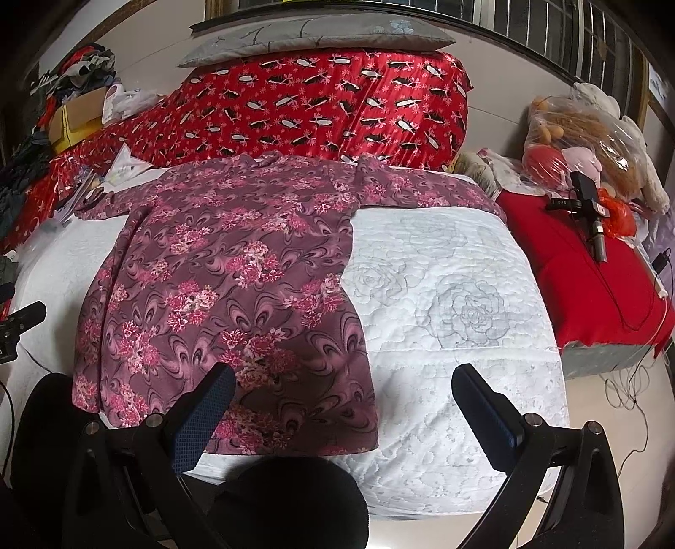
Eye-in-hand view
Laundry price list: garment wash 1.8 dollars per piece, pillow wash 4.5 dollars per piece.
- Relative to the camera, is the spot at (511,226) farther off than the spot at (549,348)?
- Yes
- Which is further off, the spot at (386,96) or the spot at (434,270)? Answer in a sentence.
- The spot at (386,96), it's more distant.
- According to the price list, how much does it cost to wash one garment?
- 1.8 dollars
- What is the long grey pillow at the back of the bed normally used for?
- Resting the head while sleeping
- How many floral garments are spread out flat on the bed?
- There is one floral garment spread out on the bed.
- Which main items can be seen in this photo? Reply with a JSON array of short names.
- ["floral garment", "white quilted bed cover", "red patterned blanket", "grey pillow", "clear plastic bag", "red cushion", "cables", "black gripper jaws"]
